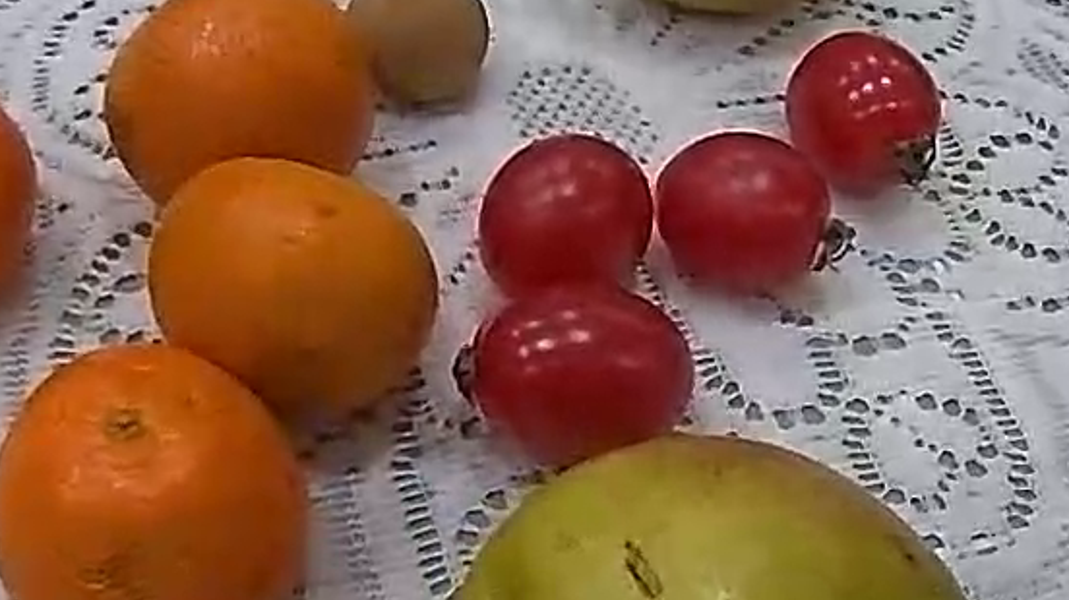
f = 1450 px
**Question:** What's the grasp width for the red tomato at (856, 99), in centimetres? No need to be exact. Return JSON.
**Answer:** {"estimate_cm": 3}

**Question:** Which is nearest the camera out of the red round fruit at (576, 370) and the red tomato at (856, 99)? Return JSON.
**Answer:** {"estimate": "red round fruit"}

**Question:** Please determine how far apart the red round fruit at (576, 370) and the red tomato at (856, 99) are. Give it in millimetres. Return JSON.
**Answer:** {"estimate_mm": 87}

